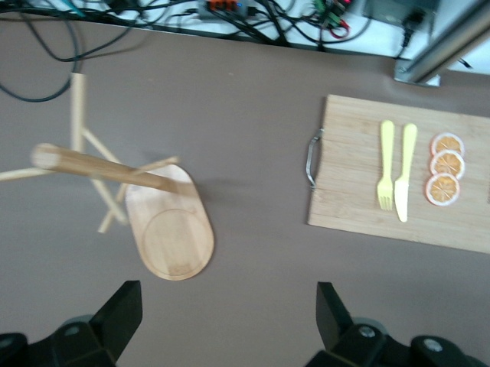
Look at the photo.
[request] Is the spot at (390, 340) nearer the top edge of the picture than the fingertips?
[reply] No.
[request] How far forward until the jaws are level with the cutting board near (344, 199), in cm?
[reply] The axial distance from the jaws to the cutting board near (344, 199) is 36.0 cm.
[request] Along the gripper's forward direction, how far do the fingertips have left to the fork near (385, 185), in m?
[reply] Projected onto the approach axis, the distance from the fingertips to the fork near (385, 185) comes to 0.355 m.
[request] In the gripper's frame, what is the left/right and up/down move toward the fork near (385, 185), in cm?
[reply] To line the gripper up with the fork near (385, 185) in its own frame, it should move 25.0 cm right and 3.4 cm up.
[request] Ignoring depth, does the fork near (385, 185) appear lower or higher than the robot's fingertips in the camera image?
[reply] In the camera image, the fork near (385, 185) appears higher than the robot's fingertips.
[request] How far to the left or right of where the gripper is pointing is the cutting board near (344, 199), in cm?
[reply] Measured left/right from the fingertips, the cutting board near (344, 199) sits 18.1 cm right.
